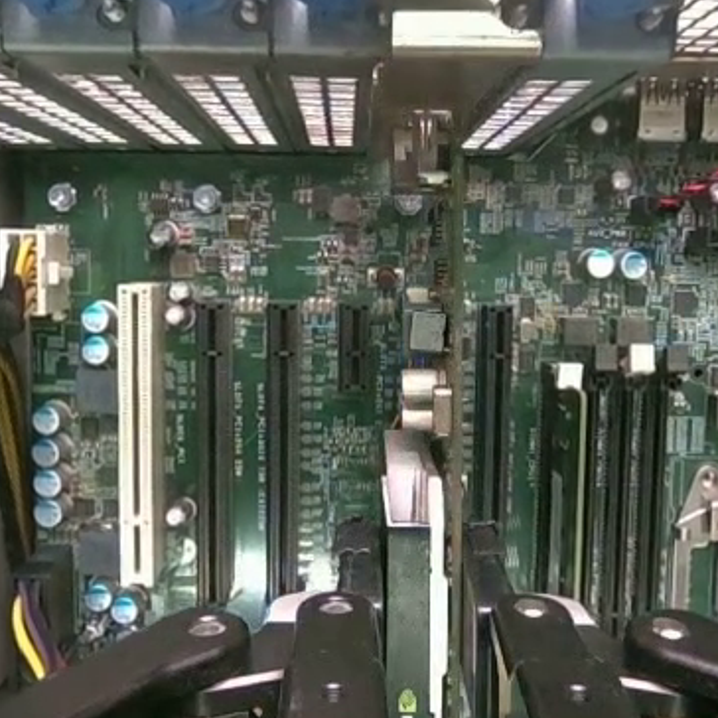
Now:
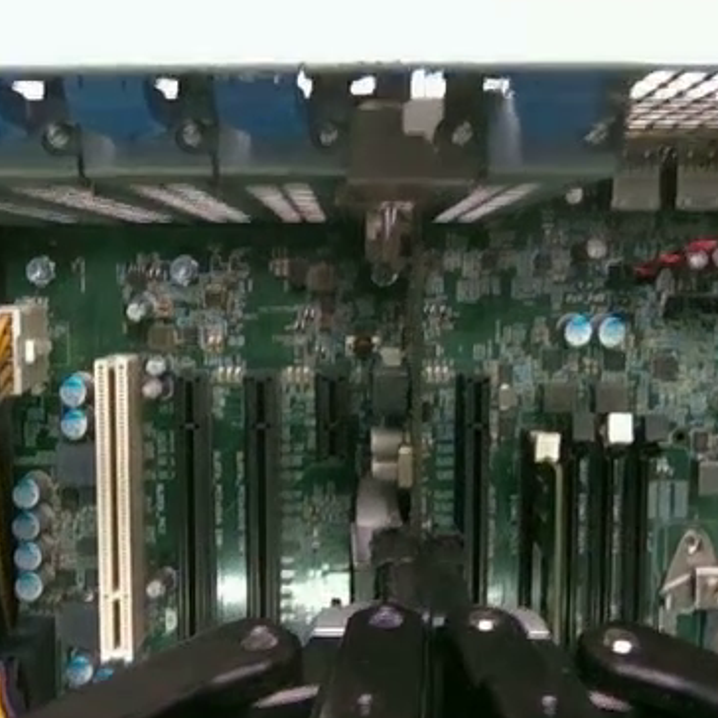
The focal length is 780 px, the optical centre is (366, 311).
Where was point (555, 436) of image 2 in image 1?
[577, 366]
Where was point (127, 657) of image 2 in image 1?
[147, 583]
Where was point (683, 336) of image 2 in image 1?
[703, 272]
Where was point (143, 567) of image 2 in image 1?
[162, 495]
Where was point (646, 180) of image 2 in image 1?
[671, 112]
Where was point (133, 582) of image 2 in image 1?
[153, 509]
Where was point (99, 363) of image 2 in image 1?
[122, 288]
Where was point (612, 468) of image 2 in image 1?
[631, 402]
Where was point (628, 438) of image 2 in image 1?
[649, 368]
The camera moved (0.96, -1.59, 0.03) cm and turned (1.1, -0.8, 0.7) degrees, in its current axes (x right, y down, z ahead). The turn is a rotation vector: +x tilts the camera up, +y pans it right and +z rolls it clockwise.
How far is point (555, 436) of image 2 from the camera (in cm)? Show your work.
Match in image 1: (577, 366)
Lens distortion: small
Without the rotation = (577, 366) rotated by (-1.1, 0.8, -0.7) degrees = (590, 379)
Parallax in y = 379 − 436 = -57 px
Pixels from centre = 379 − 311 = 68 px
Depth = (focal length × move down − pixels from centre × move ahead) ÷ parallax = (780 × (-1.59) − 68 × 0.03) ÷ (-57) = (-1240.2 − 2.04) ÷ (-57) = -1242.24 ÷ (-57) = 21.8 cm
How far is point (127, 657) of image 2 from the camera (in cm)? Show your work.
Match in image 1: (147, 583)
Lens distortion: small
Without the rotation = (147, 583) rotated by (-1.1, 0.8, -0.7) degrees = (161, 601)
Parallax in y = 601 − 657 = -56 px
Pixels from centre = 601 − 311 = 290 px
Depth = (focal length × move down − pixels from centre × move ahead) ÷ parallax = (780 × (-1.59) − 290 × 0.03) ÷ (-56) = (-1240.2 − 8.7) ÷ (-56) = -1248.9 ÷ (-56) = 22.3 cm
